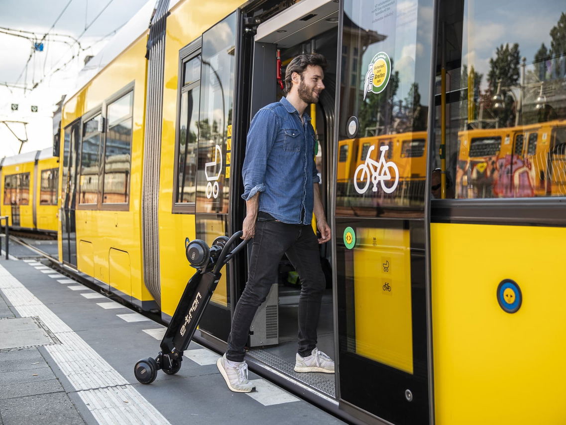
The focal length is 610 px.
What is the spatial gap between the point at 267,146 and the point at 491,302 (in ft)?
5.67

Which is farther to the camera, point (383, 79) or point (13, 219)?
point (13, 219)

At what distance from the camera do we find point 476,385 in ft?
7.60

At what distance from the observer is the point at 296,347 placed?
4.40 m

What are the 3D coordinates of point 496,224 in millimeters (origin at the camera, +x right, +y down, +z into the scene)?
(772, 45, 2211)

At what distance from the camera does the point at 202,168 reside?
477 centimetres

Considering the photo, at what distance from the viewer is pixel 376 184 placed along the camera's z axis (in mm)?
2771

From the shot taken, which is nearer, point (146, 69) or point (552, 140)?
point (552, 140)

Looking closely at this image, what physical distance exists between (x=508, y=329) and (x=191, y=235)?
3.18 meters

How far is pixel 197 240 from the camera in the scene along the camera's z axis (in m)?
3.78

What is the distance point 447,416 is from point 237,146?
2437 mm

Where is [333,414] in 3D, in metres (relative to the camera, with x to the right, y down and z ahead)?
(0.27, 1.07, 3.23)

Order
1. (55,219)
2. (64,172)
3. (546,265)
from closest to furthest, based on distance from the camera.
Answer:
1. (546,265)
2. (64,172)
3. (55,219)

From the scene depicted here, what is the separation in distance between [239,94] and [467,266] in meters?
2.41

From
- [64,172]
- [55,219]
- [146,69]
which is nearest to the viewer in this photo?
[146,69]

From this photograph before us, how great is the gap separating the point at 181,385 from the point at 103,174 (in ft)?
14.2

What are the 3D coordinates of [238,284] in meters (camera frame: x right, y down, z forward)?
(-0.31, 0.51, 4.30)

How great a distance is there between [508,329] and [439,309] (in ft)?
1.14

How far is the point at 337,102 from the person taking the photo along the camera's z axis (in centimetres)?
308

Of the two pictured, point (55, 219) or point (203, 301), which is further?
point (55, 219)

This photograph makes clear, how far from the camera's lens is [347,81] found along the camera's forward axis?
119 inches

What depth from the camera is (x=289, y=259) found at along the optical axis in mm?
3887

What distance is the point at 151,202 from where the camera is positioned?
19.2ft
